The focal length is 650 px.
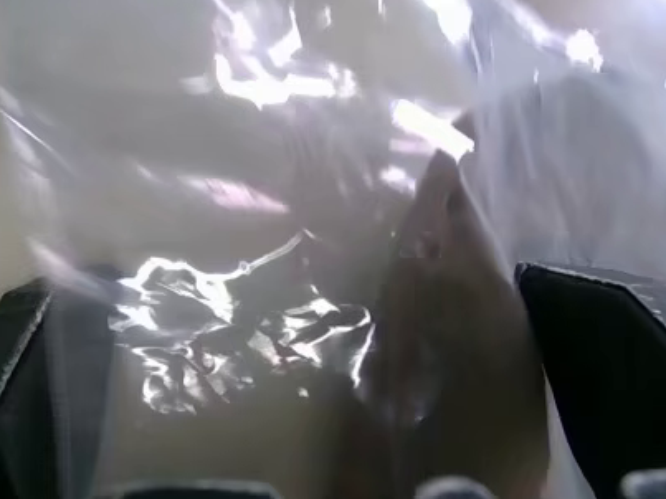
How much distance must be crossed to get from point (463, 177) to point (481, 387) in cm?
4.1

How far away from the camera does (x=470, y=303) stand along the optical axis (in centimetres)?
9.6

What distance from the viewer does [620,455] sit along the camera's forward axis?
0.252ft

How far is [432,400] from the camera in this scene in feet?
0.303

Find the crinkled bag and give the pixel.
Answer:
[235,109]

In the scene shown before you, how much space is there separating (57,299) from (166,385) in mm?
19

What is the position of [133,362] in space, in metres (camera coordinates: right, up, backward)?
(-0.027, -0.016, -0.087)

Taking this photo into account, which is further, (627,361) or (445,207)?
(445,207)

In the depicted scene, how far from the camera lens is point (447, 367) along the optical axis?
0.306ft

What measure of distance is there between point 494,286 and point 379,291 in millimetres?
22

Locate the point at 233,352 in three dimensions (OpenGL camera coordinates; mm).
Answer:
(-15, -15, -96)

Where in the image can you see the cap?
(456,298)

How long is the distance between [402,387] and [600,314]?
0.029 m

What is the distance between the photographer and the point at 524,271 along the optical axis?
95 millimetres

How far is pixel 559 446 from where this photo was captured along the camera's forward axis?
0.347 feet

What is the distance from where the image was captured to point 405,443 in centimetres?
9.2

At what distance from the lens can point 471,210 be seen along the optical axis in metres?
0.109
